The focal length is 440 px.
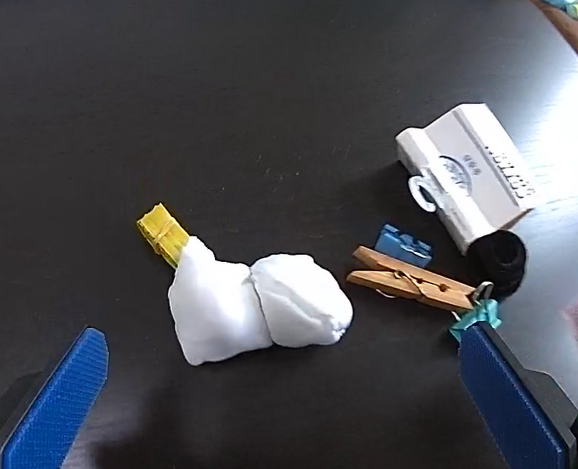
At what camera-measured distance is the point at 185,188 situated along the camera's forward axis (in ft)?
0.68

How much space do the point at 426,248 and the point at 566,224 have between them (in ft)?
0.38

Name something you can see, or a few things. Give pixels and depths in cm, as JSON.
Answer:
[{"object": "white wad", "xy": [258, 308], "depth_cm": 15.3}]

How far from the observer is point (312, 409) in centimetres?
17.2

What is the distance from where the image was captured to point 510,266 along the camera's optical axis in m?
0.20

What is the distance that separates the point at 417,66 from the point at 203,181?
173 millimetres

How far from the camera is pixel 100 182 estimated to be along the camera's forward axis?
20.1cm

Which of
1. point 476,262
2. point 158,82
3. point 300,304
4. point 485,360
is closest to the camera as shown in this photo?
point 485,360

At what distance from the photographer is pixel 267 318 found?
152mm

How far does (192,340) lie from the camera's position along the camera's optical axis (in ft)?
0.51

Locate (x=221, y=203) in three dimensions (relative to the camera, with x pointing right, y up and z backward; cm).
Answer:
(-3.2, 1.5, -20.7)

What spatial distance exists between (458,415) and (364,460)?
1.94 inches

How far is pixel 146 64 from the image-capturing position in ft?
0.79

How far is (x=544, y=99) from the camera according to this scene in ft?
0.96

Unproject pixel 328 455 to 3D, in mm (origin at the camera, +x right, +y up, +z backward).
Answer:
(16, -91, -164)

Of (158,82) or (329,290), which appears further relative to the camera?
(158,82)

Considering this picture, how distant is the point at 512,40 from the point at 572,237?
0.647 ft

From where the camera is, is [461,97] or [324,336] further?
[461,97]
